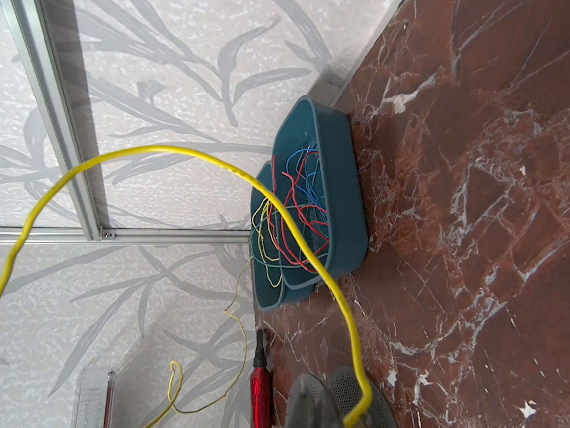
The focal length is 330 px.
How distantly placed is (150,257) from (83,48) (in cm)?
58.4

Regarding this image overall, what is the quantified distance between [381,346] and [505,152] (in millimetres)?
249

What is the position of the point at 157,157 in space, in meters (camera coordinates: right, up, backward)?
(-0.244, 0.103, -0.669)

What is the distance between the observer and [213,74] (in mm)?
505

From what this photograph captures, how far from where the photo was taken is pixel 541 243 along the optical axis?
22.7 cm

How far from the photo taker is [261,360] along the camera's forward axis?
754mm

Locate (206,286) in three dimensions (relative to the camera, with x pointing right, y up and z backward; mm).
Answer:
(-214, -189, -955)

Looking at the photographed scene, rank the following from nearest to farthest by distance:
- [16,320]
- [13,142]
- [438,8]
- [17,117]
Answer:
[438,8] → [17,117] → [13,142] → [16,320]

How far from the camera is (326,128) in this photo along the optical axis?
0.431m

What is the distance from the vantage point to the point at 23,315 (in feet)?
2.627

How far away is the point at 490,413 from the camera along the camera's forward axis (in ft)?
0.855

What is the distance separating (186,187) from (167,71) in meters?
0.320

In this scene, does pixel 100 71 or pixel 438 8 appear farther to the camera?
pixel 100 71

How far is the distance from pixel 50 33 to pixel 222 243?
667 mm

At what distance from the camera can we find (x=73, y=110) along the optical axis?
54.1 centimetres

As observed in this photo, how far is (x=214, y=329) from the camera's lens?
3.011 feet

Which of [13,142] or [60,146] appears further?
[13,142]

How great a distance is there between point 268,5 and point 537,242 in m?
0.382

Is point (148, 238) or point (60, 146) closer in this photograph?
point (60, 146)

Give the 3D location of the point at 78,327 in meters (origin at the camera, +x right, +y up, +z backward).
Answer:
(-0.478, -0.248, -0.825)

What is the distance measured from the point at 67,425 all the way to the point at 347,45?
35.17 inches

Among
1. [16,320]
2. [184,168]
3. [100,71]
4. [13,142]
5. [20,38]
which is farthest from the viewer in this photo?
[16,320]

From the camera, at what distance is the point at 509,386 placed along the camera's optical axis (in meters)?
0.246
